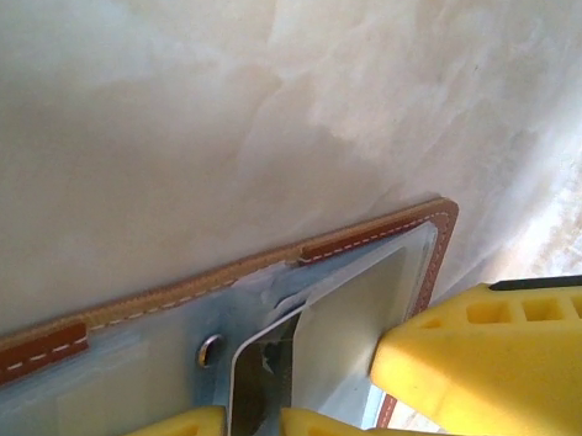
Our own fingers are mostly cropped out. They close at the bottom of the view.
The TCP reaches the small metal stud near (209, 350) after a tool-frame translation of 0.8 cm to the left, 1.7 cm up and 0.3 cm forward.
